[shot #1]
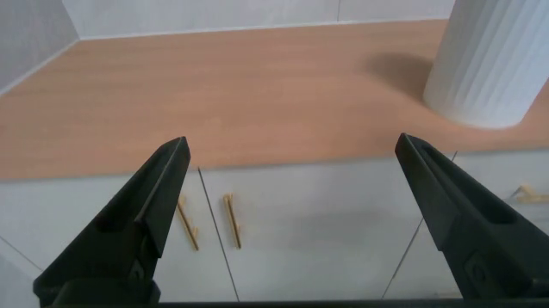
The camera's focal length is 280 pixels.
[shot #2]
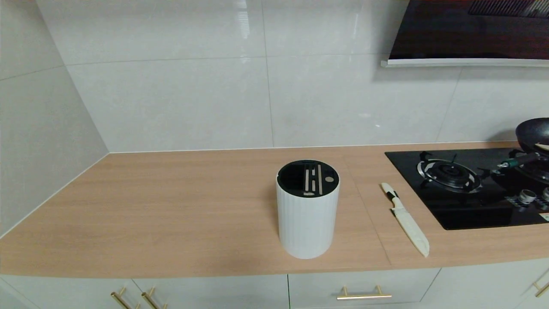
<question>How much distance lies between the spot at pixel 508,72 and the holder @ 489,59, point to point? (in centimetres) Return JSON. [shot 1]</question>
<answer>{"answer_cm": 2.7}</answer>
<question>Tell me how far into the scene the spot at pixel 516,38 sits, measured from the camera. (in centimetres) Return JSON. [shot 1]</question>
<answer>{"answer_cm": 31.4}</answer>
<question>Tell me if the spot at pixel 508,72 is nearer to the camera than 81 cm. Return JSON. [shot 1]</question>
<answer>{"answer": true}</answer>
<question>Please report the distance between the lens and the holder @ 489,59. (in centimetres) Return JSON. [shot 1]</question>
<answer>{"answer_cm": 33.7}</answer>
